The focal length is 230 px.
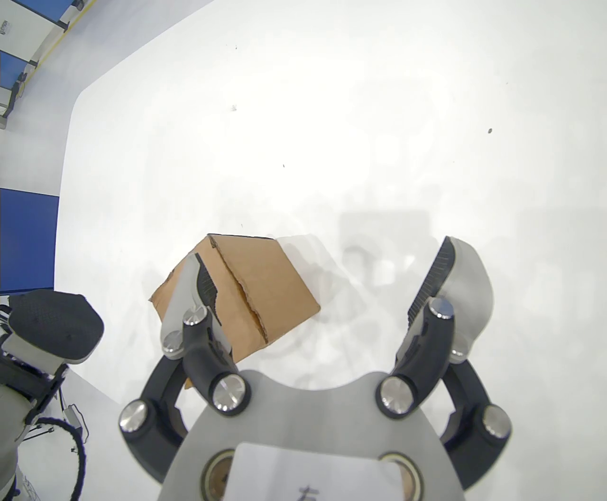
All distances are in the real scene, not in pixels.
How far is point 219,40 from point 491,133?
0.327 meters

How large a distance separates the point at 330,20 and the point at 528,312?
0.299 meters

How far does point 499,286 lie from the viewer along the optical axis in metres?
0.151

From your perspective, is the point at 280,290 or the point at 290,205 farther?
the point at 290,205

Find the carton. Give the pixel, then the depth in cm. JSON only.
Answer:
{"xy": [266, 288], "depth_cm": 16.2}

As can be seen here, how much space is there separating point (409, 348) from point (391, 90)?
199mm

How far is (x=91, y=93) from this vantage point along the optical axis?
426 mm

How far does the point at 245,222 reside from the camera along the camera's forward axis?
0.240 metres

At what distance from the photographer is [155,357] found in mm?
287

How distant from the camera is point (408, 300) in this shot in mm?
174

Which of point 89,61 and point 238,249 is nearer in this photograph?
point 238,249

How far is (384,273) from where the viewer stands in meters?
0.181

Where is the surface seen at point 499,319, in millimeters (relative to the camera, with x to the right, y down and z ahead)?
(124, 50, 150)

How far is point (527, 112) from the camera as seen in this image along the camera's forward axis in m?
0.149

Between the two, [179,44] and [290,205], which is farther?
[179,44]

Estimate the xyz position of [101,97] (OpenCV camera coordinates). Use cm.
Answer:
(-41.4, -28.6, 40.3)

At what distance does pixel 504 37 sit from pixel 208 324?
0.264 meters

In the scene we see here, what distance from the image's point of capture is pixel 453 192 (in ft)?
0.544
